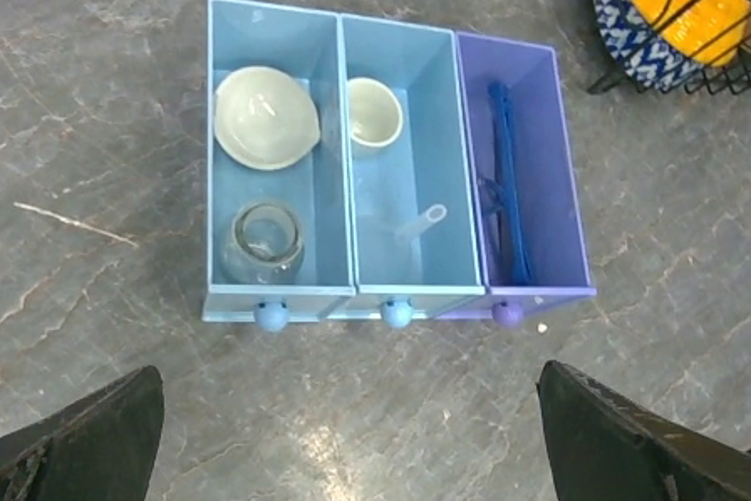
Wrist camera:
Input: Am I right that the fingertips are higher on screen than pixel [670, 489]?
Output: yes
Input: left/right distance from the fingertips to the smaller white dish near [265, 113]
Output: left by 0.055 m
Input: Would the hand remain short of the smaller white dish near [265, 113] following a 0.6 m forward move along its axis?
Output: no
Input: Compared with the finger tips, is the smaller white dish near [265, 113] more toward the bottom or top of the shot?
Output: top
